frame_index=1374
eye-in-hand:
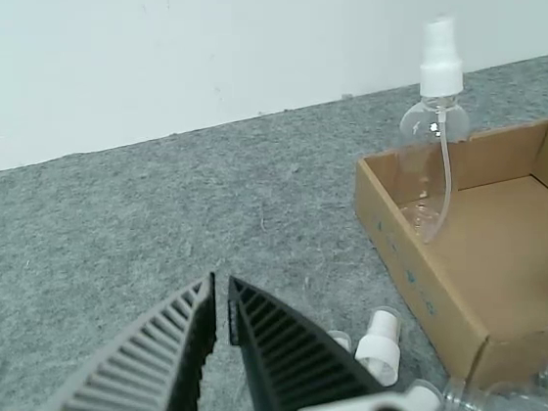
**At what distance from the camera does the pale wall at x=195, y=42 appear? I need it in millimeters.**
411 millimetres from the camera.

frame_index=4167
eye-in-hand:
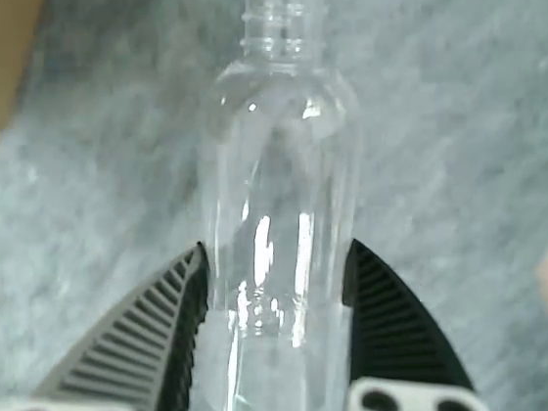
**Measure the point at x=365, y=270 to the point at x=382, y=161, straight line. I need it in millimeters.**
~36 millimetres

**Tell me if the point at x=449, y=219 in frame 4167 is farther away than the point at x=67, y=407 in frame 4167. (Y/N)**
Y

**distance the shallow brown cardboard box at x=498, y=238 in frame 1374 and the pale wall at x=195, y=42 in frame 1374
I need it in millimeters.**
About 304 millimetres, straight-line.

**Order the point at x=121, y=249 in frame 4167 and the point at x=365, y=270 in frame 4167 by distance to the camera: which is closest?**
Closer: the point at x=365, y=270 in frame 4167

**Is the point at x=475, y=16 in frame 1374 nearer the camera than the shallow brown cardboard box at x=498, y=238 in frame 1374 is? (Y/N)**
N

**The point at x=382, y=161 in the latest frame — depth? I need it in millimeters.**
132 millimetres or so.

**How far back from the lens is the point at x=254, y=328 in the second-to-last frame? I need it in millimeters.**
The point at x=254, y=328 in the second-to-last frame sits about 109 millimetres away.

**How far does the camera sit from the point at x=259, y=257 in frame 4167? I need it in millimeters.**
I'd estimate 133 millimetres.

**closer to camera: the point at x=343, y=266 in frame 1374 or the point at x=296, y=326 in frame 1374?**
The point at x=296, y=326 in frame 1374, by the look of it.

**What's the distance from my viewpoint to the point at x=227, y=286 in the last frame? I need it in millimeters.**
137 millimetres, roughly.

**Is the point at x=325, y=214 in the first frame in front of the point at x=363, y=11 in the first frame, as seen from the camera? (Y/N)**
Y

